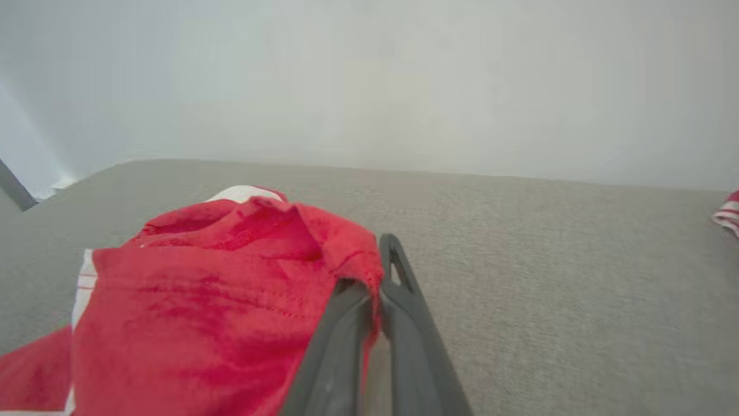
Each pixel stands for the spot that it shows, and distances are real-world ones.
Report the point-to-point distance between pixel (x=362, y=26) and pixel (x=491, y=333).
44.7 centimetres

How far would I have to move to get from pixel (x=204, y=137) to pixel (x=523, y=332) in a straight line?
69.6 centimetres

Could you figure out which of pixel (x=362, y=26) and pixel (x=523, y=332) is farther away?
Pixel (x=362, y=26)

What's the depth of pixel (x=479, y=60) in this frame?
43.8 centimetres

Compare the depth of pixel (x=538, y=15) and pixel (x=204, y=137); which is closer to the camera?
Pixel (x=538, y=15)

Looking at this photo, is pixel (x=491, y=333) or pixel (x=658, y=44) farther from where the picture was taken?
Pixel (x=658, y=44)

